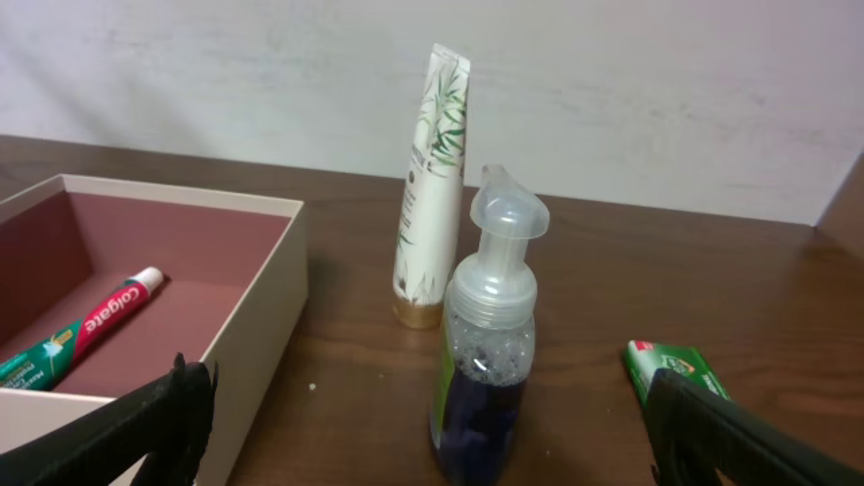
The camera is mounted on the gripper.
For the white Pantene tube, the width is 40 millimetres.
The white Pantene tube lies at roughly 292 millimetres from the camera.
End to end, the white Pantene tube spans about 209 millimetres.
